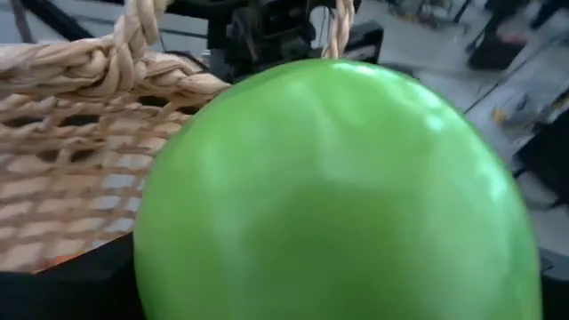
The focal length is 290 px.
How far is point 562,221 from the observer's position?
182.0cm

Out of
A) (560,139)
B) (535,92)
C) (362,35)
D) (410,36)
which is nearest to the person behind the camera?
(362,35)

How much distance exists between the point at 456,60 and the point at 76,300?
13.618 feet

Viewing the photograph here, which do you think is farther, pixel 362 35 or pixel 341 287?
pixel 362 35

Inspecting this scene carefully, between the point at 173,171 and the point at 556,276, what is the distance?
0.270 ft

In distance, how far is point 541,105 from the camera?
9.315 ft

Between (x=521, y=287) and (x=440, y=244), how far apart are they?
22 millimetres

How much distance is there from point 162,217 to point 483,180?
0.067 m

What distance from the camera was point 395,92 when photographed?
0.061 meters

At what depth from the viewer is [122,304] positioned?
6.3cm

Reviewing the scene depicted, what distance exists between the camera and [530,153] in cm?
206.9

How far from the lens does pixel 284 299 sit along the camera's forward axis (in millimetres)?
53

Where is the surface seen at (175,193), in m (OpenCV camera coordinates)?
(-0.023, 0.007, 0.061)

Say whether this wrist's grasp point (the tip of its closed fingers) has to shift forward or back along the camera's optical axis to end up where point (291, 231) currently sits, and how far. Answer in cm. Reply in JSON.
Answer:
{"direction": "back", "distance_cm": 5.6}

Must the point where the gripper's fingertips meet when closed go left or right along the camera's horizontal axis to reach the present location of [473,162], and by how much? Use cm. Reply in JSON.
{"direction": "right", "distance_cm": 2.8}

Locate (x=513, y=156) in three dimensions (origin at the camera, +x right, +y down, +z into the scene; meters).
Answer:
(1.822, -0.043, 2.246)

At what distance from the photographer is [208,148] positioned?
0.060 m

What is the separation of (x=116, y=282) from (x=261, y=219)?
0.036 m

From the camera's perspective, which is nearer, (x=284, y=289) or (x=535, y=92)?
(x=284, y=289)

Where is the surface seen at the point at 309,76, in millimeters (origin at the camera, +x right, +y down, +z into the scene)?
(6, -19, 63)

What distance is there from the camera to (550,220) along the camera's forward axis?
1.813 metres

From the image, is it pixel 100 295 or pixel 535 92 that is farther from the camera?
pixel 535 92

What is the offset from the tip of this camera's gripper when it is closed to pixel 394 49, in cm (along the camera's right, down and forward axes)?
(125.7, -129.4, 313.9)

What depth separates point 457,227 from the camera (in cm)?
5.2

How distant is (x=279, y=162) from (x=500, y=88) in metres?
3.875

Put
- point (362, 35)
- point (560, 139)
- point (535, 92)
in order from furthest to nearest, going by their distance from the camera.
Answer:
point (535, 92) > point (560, 139) > point (362, 35)

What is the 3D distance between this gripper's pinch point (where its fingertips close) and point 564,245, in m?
2.333
